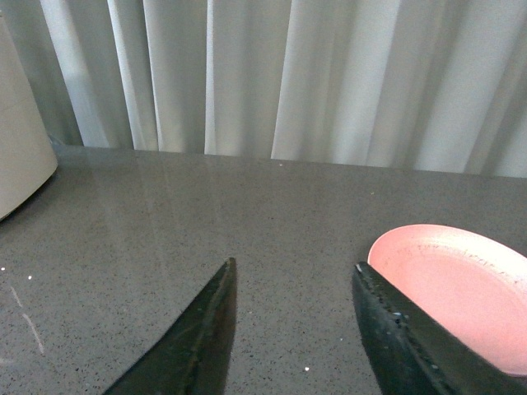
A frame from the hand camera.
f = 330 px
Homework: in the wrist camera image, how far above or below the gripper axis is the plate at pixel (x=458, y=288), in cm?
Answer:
down: 23.1cm
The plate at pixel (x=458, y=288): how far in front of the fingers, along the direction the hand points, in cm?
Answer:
22.4cm
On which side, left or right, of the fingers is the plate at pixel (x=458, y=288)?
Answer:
right
